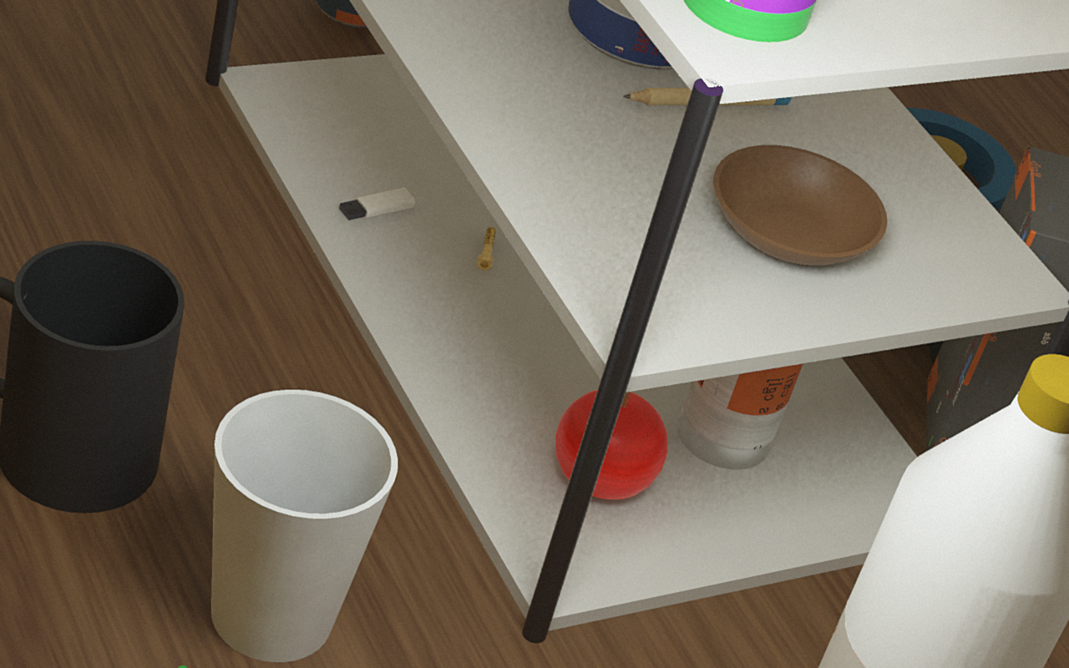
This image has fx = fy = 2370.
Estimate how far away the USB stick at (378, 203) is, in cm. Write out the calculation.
Real span: about 4.6 cm
Edges: (341, 212), (412, 196)
Span in pixels = sqrt((412 - 341)^2 + (212 - 196)^2) = 73 px
Distance = focal length * real span / span in pixels = 2370 * 4.6 / 73 = 149.3 cm
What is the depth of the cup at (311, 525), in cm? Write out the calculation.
Real span: about 7.6 cm
Edges: (213, 524), (373, 527)
Span in pixels = sqrt((373 - 213)^2 + (527 - 524)^2) = 160 px
Distance = focal length * real span / span in pixels = 2370 * 7.6 / 160 = 112.6 cm
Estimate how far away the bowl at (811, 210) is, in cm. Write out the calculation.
Real span: about 9.0 cm
Edges: (713, 178), (883, 234)
Span in pixels = sqrt((883 - 713)^2 + (234 - 178)^2) = 179 px
Distance = focal length * real span / span in pixels = 2370 * 9.0 / 179 = 119.2 cm
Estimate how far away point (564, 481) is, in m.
1.287
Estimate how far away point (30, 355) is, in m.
1.150
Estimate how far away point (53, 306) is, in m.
1.209
